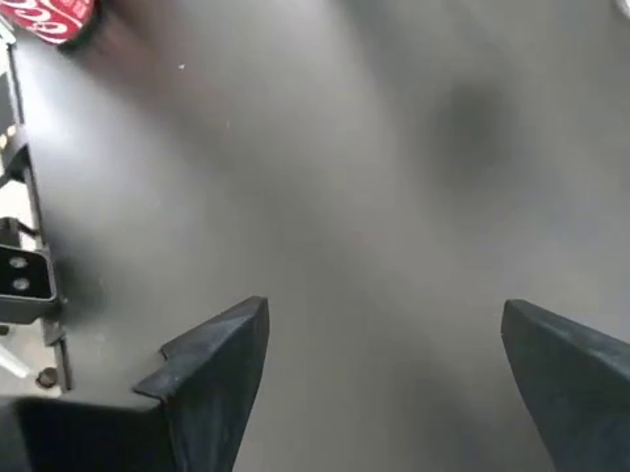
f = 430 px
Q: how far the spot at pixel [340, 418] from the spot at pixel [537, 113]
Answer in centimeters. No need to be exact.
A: 18 centimeters
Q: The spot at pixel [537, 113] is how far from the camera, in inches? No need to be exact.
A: 8 inches
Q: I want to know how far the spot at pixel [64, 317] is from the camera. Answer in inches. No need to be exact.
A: 12 inches
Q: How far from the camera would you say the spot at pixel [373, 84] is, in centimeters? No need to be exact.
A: 26 centimeters
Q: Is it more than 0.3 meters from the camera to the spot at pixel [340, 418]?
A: no
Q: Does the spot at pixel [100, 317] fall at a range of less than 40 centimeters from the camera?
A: yes
